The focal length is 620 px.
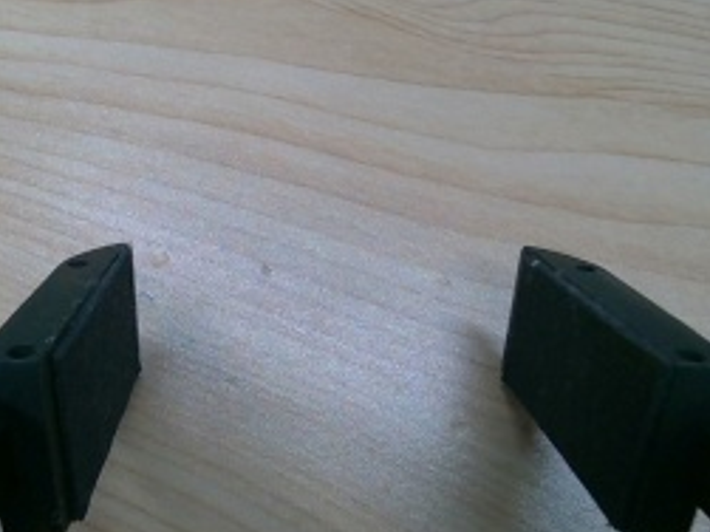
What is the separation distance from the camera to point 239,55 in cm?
17.6

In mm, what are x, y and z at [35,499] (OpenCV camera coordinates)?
(-38, 28, 69)

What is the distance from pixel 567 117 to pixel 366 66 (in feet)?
0.18

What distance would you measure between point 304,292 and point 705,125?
115mm

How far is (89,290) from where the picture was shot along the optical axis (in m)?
0.08

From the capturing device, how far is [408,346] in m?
0.14

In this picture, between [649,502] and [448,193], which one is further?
[448,193]

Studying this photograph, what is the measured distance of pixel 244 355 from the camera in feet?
0.45

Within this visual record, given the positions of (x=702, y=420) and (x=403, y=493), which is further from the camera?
(x=403, y=493)

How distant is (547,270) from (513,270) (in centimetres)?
5.5

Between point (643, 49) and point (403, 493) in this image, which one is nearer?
point (403, 493)

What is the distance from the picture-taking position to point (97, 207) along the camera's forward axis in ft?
0.50

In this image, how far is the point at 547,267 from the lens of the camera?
97 mm

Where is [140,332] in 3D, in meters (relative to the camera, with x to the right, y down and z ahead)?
(-0.050, 0.016, 0.139)

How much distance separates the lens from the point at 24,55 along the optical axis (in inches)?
6.80

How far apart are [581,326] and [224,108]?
0.12 m

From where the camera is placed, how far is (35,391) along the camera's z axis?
0.212ft

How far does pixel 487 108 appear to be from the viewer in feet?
0.56

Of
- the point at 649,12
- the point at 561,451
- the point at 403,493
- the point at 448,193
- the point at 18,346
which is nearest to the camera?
the point at 18,346

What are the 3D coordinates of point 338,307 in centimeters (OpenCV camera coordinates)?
(-0.4, 1.0, 14.4)

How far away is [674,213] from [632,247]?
0.050 feet

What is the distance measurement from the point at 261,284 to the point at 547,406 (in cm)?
7.2

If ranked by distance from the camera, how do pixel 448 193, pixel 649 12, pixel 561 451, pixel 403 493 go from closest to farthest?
pixel 561 451
pixel 403 493
pixel 448 193
pixel 649 12
